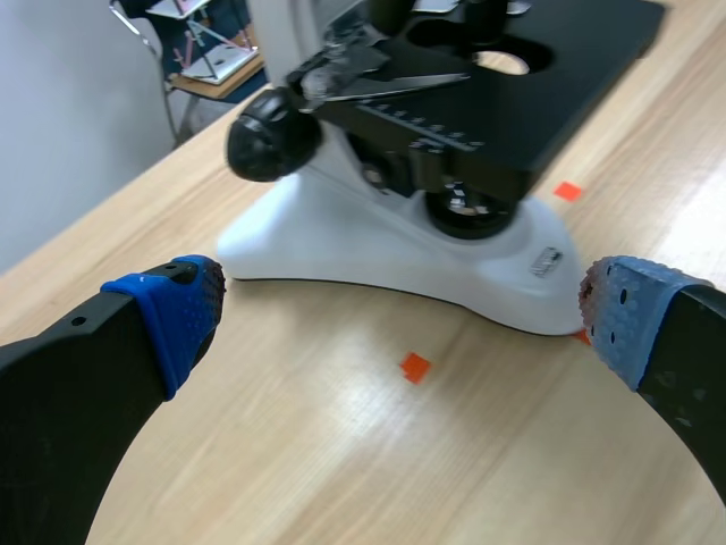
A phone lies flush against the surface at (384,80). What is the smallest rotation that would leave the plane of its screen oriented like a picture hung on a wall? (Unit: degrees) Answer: about 89 degrees
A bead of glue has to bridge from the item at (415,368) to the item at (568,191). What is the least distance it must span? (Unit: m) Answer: about 0.19 m
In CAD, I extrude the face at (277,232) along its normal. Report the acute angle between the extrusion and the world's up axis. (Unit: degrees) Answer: about 26 degrees
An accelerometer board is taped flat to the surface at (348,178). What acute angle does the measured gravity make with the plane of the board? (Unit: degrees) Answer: about 10 degrees
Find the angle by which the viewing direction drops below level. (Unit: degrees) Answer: about 54 degrees
